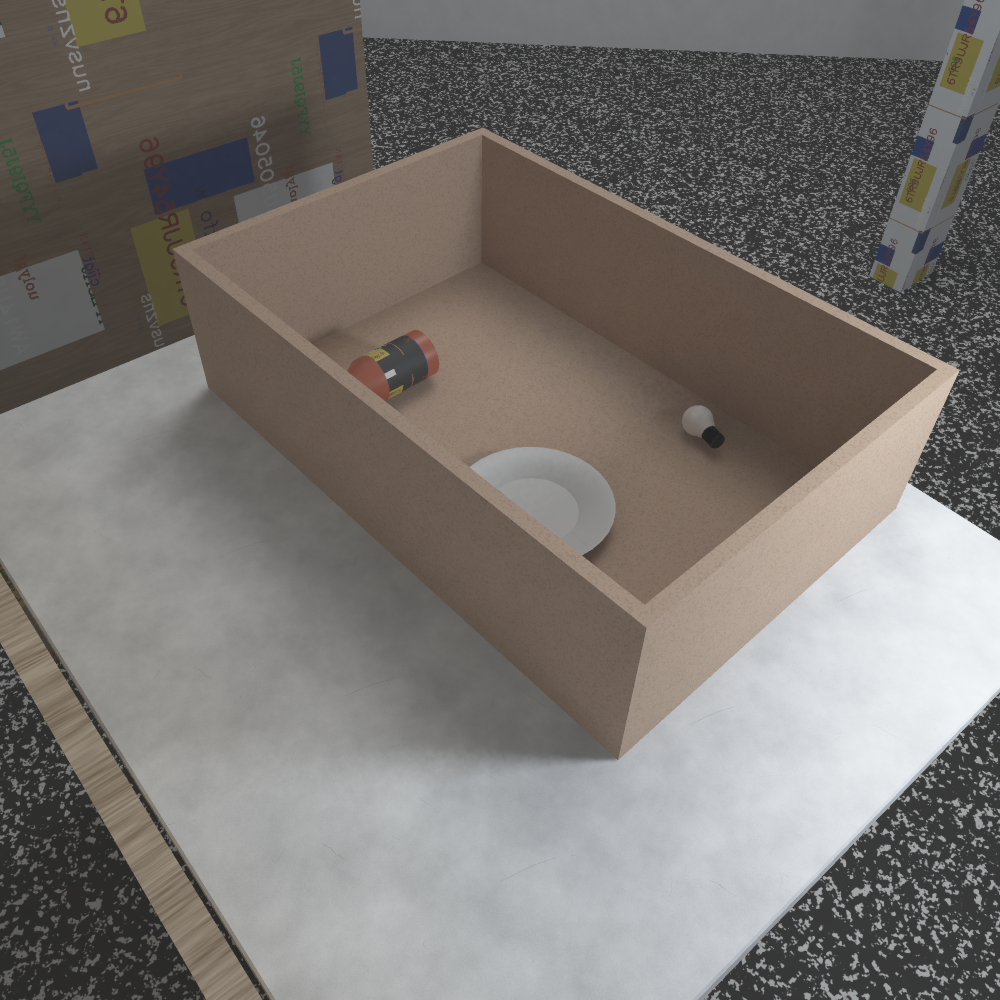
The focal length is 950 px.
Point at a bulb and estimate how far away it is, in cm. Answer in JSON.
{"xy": [702, 425], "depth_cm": 96.4}
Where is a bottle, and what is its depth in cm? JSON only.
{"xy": [397, 365], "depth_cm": 98.9}
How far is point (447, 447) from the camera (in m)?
0.969
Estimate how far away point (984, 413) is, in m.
2.157
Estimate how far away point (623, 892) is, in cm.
66.2
